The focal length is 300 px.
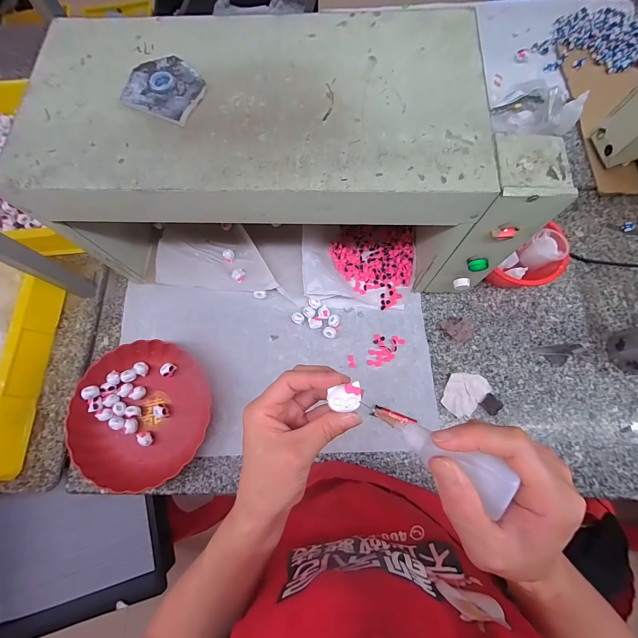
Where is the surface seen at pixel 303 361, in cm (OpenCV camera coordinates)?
(-3.0, 8.2, 57.2)

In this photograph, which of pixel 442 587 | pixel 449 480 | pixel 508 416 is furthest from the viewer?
pixel 508 416

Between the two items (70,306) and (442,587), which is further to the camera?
(70,306)

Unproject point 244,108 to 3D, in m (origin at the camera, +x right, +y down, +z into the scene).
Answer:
(-0.091, -0.258, 0.372)

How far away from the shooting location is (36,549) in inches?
27.76

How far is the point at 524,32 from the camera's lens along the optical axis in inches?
32.14

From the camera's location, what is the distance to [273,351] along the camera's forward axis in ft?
1.902

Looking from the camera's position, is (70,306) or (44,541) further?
(44,541)

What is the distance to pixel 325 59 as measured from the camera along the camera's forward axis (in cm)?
39.2

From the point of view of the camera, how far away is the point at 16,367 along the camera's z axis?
20.11 inches

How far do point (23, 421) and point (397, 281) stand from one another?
0.733 metres

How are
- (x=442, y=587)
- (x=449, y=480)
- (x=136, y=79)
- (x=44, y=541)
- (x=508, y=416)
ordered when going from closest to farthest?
(x=449, y=480) < (x=442, y=587) < (x=136, y=79) < (x=508, y=416) < (x=44, y=541)

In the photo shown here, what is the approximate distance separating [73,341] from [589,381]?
98.2 centimetres

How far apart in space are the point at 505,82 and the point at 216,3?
786 mm

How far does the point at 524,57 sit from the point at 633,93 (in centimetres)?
30.8

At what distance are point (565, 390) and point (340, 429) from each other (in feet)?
1.751

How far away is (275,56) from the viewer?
0.393 meters

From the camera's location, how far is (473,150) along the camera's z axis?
0.342 meters

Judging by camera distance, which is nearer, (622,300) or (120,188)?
(120,188)

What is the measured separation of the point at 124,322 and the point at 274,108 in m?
0.497

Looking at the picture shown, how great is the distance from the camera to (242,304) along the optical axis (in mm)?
604

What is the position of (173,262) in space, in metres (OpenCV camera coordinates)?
(-0.289, -0.111, 0.595)

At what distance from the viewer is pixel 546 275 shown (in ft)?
1.797
